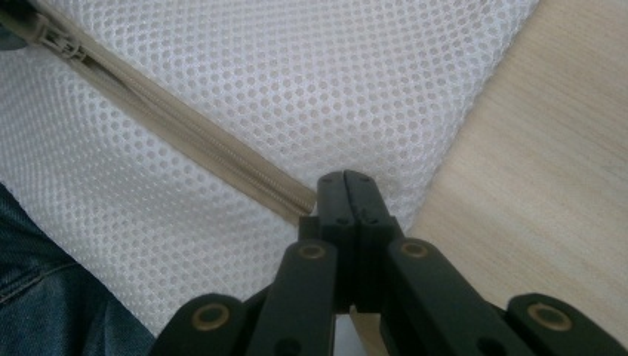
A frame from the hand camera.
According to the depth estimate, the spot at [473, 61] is 10.5 cm from the camera.
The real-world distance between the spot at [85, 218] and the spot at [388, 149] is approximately 10.0 cm.
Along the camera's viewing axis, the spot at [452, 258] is 10.2 cm out.
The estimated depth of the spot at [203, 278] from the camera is 9.6 cm.
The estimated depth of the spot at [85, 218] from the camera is 10.5 cm.
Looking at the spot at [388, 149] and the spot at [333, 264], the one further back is the spot at [388, 149].
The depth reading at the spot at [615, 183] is 9.6 cm.
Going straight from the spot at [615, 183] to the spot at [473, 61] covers 5.6 cm.
